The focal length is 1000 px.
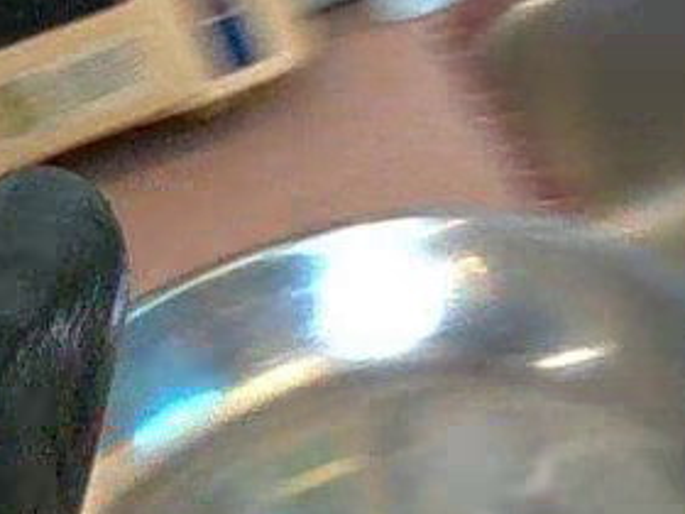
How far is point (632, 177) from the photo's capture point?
44.2 cm

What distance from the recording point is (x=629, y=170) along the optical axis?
0.440 meters

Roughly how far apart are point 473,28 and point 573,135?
0.066 metres

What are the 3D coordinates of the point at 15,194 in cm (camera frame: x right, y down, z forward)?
(-3.1, -0.6, 9.5)

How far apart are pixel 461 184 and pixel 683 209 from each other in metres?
0.191

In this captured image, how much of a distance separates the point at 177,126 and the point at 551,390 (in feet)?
0.736

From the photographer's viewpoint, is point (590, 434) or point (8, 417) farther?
point (590, 434)

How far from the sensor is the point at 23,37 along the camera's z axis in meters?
0.323

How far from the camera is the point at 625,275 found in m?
0.198

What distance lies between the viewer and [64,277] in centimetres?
8.4

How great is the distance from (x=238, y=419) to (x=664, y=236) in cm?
28.4

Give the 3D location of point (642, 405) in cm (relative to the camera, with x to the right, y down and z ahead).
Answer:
(5.9, 2.9, 19.4)

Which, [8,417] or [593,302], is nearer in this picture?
[8,417]

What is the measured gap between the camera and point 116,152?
0.380m

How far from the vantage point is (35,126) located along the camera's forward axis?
33.9cm

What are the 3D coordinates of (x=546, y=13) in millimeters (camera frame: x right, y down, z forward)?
(85, -102, 405)

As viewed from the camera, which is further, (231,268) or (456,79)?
(456,79)

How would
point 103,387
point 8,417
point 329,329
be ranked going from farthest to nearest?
point 329,329
point 103,387
point 8,417

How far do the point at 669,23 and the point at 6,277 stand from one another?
1.315 ft

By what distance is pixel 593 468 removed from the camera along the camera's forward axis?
0.192 m

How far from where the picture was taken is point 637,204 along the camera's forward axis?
44.4cm

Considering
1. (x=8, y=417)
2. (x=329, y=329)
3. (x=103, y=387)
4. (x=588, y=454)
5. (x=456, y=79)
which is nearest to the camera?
(x=8, y=417)

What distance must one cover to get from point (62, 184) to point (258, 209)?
225 mm
